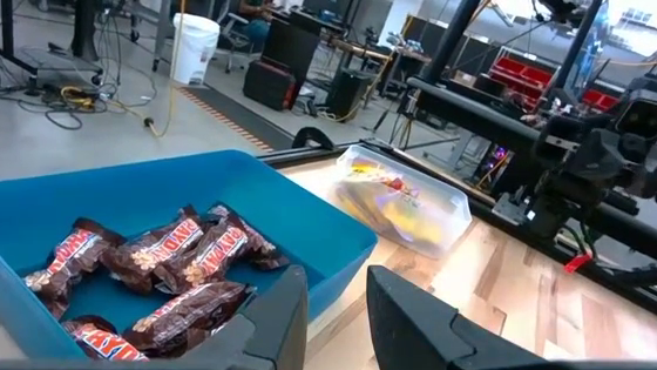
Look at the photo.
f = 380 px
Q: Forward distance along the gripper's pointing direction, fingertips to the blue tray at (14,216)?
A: 0.137 m
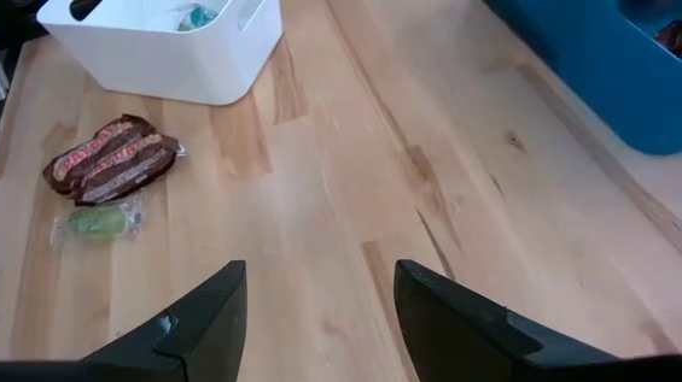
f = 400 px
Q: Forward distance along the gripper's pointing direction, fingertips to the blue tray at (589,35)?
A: 0.181 m
